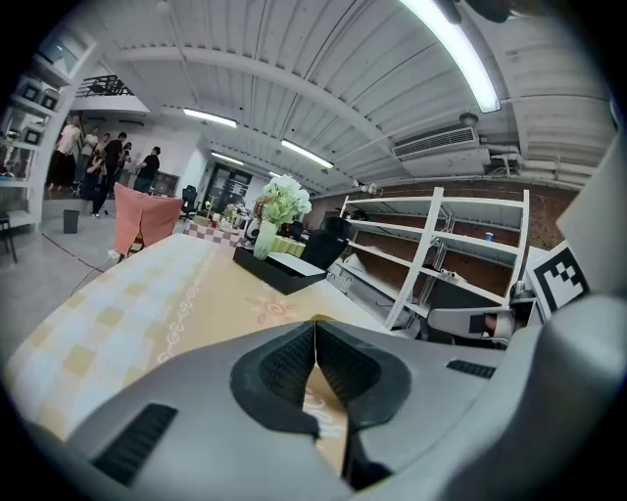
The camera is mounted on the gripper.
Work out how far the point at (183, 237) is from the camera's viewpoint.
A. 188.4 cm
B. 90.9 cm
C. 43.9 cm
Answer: C
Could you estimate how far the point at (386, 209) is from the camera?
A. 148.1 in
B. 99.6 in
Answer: B
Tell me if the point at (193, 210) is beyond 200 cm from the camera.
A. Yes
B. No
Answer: A
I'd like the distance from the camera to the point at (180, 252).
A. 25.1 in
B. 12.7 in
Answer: B
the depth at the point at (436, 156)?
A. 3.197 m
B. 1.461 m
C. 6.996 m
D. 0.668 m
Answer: B
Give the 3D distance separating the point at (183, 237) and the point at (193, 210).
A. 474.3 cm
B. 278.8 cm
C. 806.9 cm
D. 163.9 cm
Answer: A
